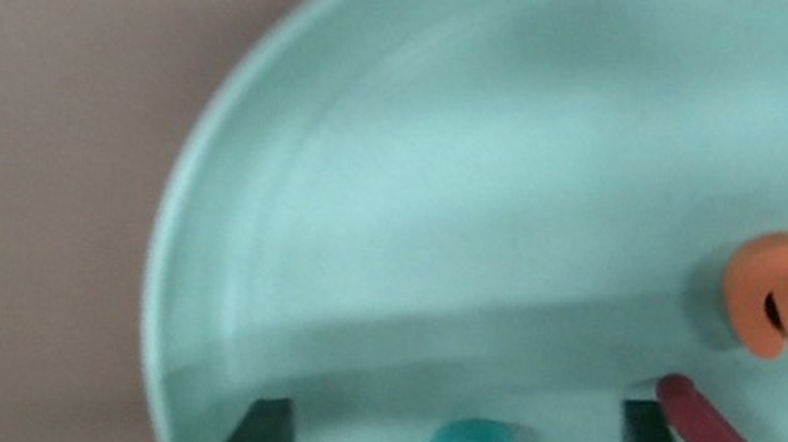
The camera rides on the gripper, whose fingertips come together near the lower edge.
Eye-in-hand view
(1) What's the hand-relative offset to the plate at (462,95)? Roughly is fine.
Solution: right by 0 centimetres; up by 7 centimetres; forward by 1 centimetre
